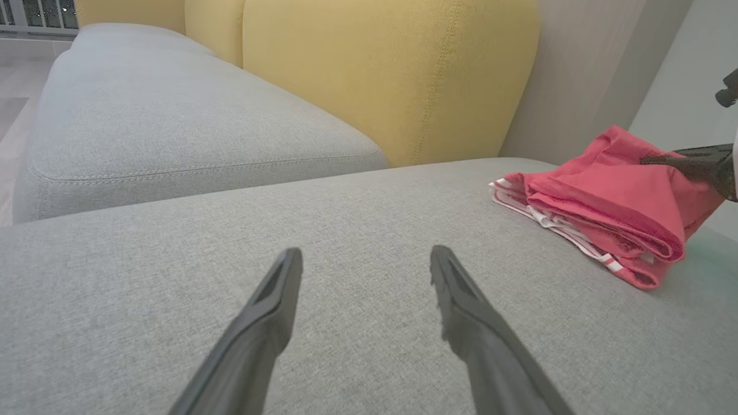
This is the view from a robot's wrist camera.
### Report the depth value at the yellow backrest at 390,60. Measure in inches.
Approximately 26.5in.

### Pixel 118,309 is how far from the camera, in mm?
Roughly 156mm.

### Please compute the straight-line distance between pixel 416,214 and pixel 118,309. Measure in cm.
22.7cm or so.

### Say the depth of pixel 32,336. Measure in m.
Roughly 0.135m.

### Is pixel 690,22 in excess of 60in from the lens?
no

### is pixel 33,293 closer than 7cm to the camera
no

